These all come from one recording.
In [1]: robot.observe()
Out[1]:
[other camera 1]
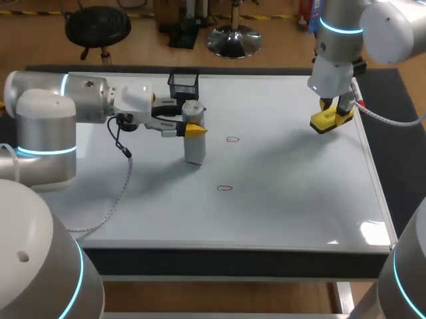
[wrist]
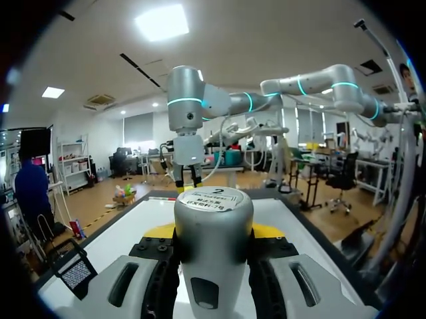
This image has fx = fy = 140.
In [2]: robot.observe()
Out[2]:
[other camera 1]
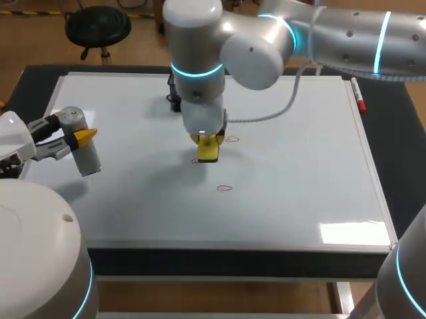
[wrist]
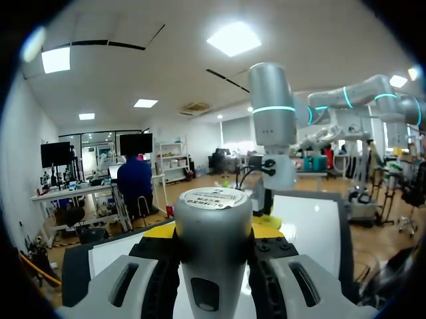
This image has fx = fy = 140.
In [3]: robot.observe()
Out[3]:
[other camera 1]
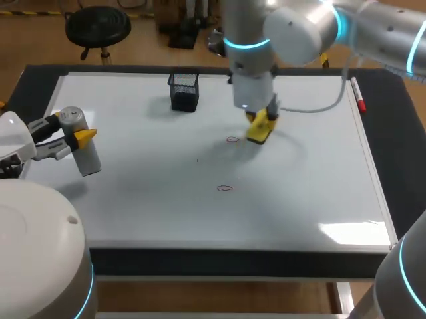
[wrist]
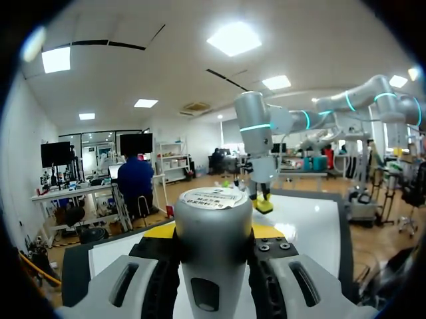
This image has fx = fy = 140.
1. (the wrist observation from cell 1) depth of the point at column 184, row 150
The camera is 0.37 m from the point at column 184, row 150.
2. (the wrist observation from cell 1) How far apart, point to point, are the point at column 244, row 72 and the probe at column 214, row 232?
Somewhere around 3.41 m.
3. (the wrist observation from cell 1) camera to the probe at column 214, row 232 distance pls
The depth is 0.07 m.
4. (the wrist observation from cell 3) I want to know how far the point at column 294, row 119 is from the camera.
The point at column 294, row 119 sits about 0.43 m away.
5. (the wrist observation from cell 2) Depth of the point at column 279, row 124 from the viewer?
It's 0.25 m away.
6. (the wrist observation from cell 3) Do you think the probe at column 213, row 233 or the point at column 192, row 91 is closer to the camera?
It's the probe at column 213, row 233.
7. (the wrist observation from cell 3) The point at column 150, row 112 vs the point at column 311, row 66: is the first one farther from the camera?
yes
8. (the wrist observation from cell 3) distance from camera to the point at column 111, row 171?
Depth: 1.69 m.
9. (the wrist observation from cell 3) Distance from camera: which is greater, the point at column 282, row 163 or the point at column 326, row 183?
Farther: the point at column 326, row 183
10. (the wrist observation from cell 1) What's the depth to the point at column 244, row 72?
2.66 m or so.
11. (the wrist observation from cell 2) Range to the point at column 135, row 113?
Estimated at 4.05 m.
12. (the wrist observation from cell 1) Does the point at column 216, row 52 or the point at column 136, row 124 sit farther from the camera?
Probably the point at column 136, row 124.
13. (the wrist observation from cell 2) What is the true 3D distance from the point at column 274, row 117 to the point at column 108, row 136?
Straight line: 6.25 m.
